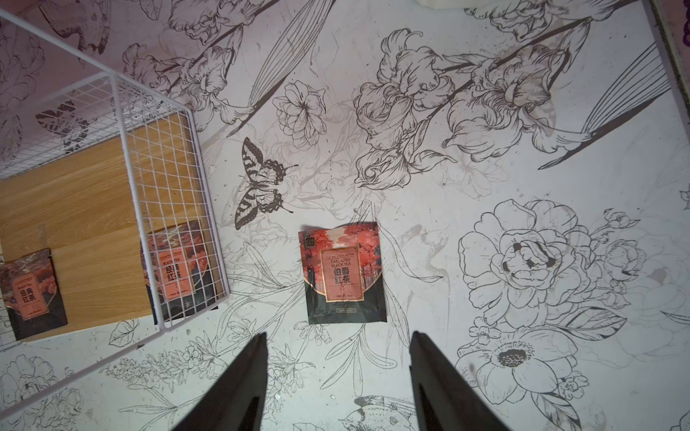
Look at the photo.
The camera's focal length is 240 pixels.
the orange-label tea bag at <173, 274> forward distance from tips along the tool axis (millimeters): 136
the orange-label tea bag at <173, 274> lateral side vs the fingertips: left
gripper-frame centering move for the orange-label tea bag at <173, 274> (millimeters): 176 to the left, 81 down
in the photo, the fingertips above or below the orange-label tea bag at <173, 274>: below
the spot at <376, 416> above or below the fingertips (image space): below
